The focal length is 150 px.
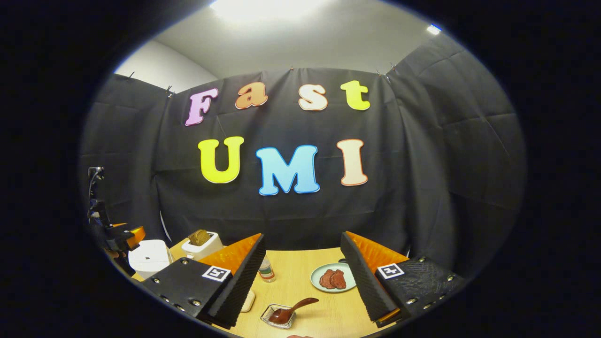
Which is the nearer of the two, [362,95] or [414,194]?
[414,194]

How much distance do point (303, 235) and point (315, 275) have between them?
32.1 centimetres

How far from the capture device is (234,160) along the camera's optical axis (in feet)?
2.724

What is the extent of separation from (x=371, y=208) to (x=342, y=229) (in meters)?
0.217

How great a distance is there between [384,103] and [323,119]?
514mm

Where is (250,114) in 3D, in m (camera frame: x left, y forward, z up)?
(0.326, 0.872, 0.423)

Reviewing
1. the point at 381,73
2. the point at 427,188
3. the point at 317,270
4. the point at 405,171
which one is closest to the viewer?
the point at 317,270

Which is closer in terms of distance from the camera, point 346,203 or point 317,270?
point 317,270

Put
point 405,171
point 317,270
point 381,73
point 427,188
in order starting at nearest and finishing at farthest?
1. point 317,270
2. point 427,188
3. point 405,171
4. point 381,73

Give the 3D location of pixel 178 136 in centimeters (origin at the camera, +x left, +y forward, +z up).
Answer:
(85.3, 75.4, 28.1)

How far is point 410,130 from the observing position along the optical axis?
2.540 feet

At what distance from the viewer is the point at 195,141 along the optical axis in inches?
31.59

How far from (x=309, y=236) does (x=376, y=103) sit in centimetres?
110.4

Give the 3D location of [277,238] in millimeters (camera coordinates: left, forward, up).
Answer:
(138, 792, -434)

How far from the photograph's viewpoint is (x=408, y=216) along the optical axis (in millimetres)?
711

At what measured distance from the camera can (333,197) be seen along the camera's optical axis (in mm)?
812

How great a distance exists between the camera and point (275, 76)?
92.5 centimetres

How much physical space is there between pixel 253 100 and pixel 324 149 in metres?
0.616

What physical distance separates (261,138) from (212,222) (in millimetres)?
677

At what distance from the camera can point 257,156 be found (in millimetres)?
839

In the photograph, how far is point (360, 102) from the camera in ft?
2.989

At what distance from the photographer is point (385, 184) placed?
0.811 meters
